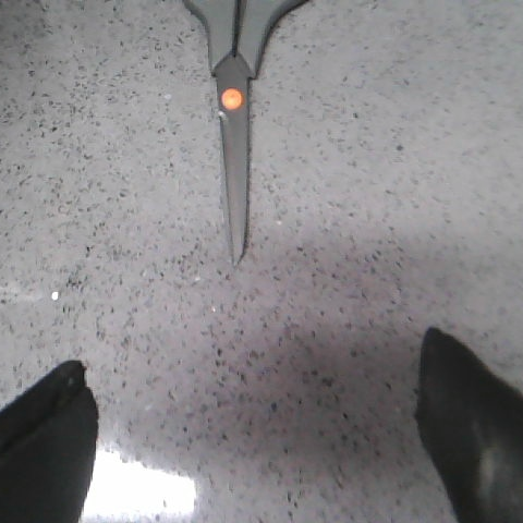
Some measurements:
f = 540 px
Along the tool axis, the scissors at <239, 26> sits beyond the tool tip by eight inches.
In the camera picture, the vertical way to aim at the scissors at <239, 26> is up.
